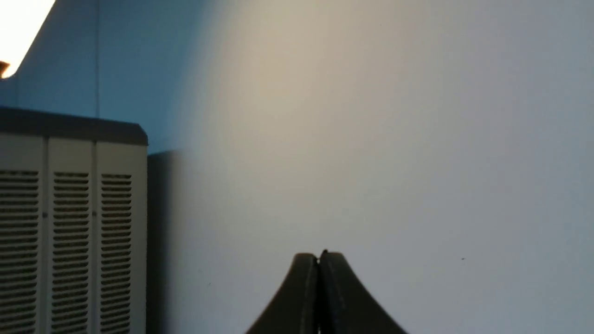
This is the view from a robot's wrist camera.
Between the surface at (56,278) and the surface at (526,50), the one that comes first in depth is the surface at (526,50).
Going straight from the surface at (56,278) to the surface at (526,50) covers 42.2 inches.
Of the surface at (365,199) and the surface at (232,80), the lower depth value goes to the surface at (365,199).
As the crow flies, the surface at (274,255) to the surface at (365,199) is 10.6 inches.
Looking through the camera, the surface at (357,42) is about 30.5 inches away.
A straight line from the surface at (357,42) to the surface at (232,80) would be 13.8 inches long.
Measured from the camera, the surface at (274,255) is 36.1 inches away.
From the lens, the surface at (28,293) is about 37.6 inches away.
